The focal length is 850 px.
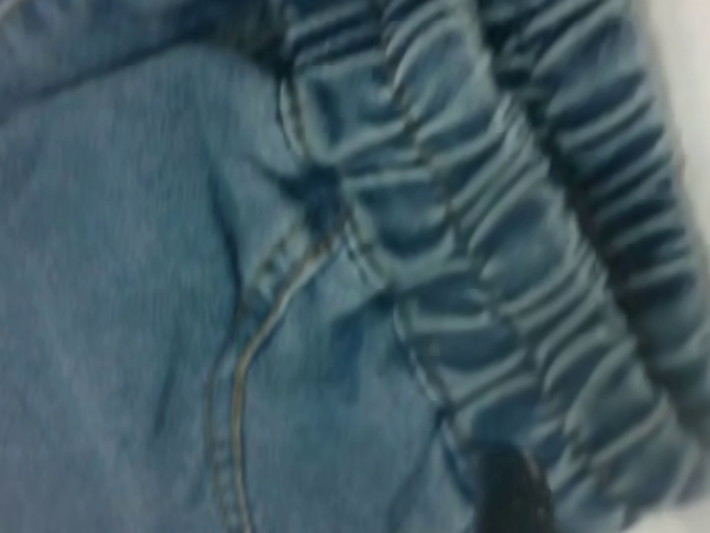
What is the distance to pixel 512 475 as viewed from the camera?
112 millimetres

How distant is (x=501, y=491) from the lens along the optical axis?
10.8cm

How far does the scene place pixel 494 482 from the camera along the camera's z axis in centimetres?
11.1

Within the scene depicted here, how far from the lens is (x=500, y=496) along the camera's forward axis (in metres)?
0.107
